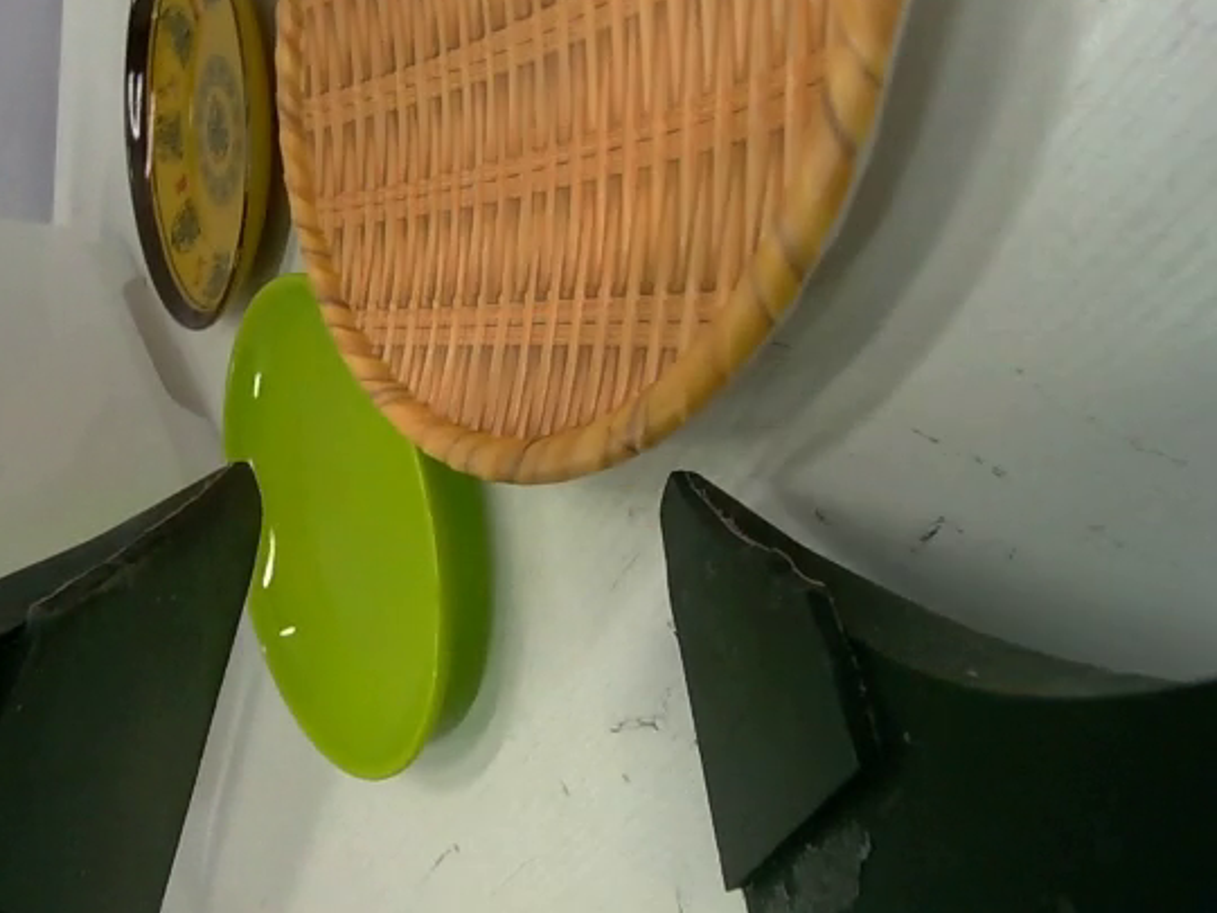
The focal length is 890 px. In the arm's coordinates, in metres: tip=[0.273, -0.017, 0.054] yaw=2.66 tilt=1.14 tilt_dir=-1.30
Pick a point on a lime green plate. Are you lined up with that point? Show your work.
Lime green plate: at (368, 594)
Going straight down, the gripper lands at: (534, 479)
Gap right in the picture ≈ -0.109 m
Gap up in the picture ≈ -0.064 m
Picture right, in the arm's axes = (cos(yaw), sin(yaw)) = (cos(2.66), sin(2.66)) = (-0.886, 0.463)
Picture up, in the arm's axes = (-sin(yaw), cos(yaw)) = (-0.463, -0.886)
Move = gap right × picture right + gap up × picture up = -0.109 × (-0.886, 0.463) + (-0.064) × (-0.463, -0.886) = (0.126, 0.006) m
Goal = tip + move = (0.273, -0.017) + (0.126, 0.006) = (0.399, -0.011) m
Length of the move = √(0.126² + 0.006²) = 0.126 m
Lined up (within 0.02 m)? 0.126 ≥ 0.02, so no
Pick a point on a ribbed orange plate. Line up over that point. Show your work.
Ribbed orange plate: at (582, 66)
Going straight down, the gripper lands at: (534, 479)
Gap right in the picture ≈ -0.007 m (measured in the arm's xy plane; from this camera angle, the point appears right of the landing spot)
Gap up in the picture ≈ 0.073 m
Picture right, in the arm's axes = (cos(yaw), sin(yaw)) = (cos(2.66), sin(2.66)) = (-0.886, 0.463)
Picture up, in the arm's axes = (-sin(yaw), cos(yaw)) = (-0.463, -0.886)
Move = gap right × picture right + gap up × picture up = -0.007 × (-0.886, 0.463) + 0.073 × (-0.463, -0.886) = (-0.028, -0.068) m
Goal = tip + move = (0.273, -0.017) + (-0.028, -0.068) = (0.245, -0.085) m
Length of the move = √((-0.028)² + (-0.068)²) = 0.074 m
Lined up already (within 0.02 m)? 0.074 ≥ 0.02, so no
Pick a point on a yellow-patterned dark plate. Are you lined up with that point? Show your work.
Yellow-patterned dark plate: at (197, 89)
Going straight down, the gripper lands at: (534, 479)
Gap right in the picture ≈ -0.244 m
Gap up in the picture ≈ 0.102 m
Picture right, in the arm's axes = (cos(yaw), sin(yaw)) = (cos(2.66), sin(2.66)) = (-0.886, 0.463)
Picture up, in the arm's axes = (-sin(yaw), cos(yaw)) = (-0.463, -0.886)
Move = gap right × picture right + gap up × picture up = -0.244 × (-0.886, 0.463) + 0.102 × (-0.463, -0.886) = (0.169, -0.203) m
Goal = tip + move = (0.273, -0.017) + (0.169, -0.203) = (0.442, -0.220) m
Length of the move = √(0.169² + (-0.203)²) = 0.264 m
Lined up (within 0.02 m)? 0.264 ≥ 0.02, so no
